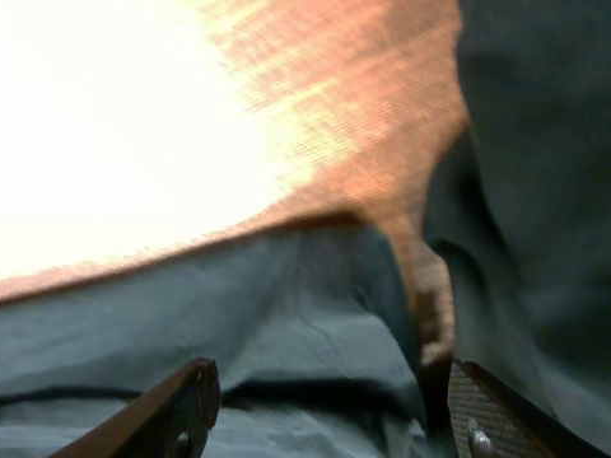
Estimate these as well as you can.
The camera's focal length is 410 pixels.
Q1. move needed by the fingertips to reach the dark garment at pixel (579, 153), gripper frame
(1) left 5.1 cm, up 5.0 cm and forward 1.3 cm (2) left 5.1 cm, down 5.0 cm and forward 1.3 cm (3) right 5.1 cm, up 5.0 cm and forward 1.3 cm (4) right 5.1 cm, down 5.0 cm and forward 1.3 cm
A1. 3

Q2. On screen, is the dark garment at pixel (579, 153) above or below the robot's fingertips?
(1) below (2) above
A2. 2

